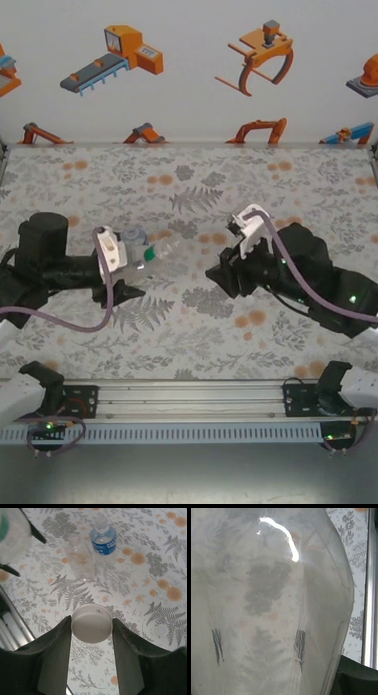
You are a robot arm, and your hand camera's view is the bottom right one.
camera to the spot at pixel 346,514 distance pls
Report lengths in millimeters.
Approximately 465mm
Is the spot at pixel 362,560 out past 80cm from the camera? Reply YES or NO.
NO
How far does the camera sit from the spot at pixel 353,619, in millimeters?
Approximately 388mm
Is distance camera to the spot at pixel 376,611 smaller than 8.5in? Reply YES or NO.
NO
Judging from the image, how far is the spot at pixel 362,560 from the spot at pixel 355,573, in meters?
Approximately 0.033m
